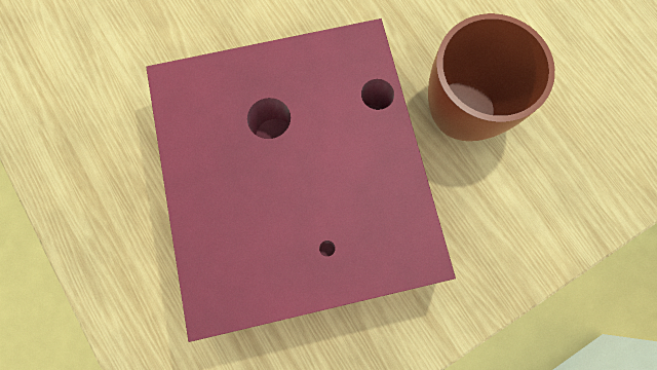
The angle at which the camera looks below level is 77°.
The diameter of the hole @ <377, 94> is 2.2 centimeters.
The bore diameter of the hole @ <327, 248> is 1.0 centimeters.
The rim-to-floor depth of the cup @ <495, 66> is 6.9 centimeters.
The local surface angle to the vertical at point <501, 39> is 4°.
